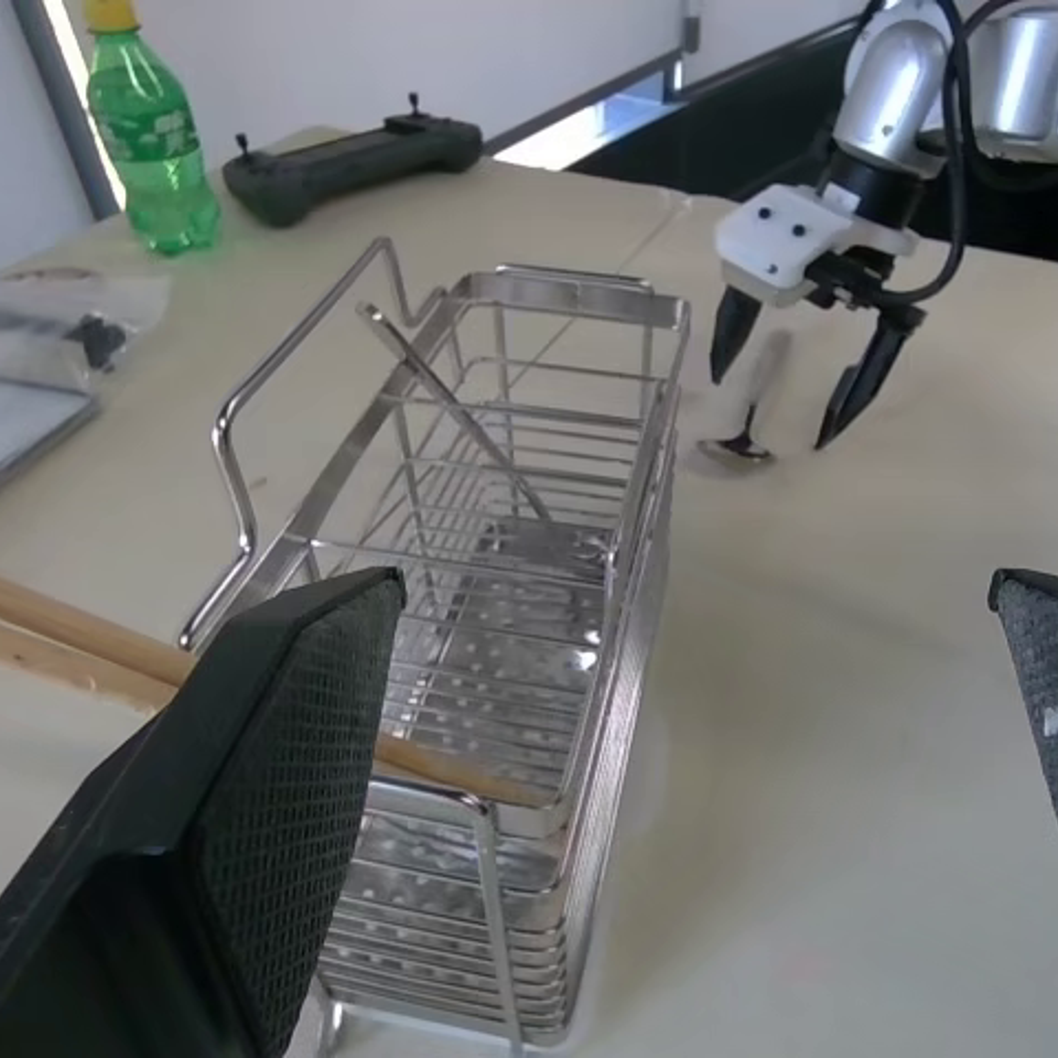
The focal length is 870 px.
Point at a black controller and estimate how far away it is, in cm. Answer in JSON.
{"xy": [278, 188], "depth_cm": 65.6}
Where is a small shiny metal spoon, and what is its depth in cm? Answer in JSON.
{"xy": [739, 452], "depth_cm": 44.6}
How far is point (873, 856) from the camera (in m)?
0.290
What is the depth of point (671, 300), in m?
0.296
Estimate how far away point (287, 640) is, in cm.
7.4
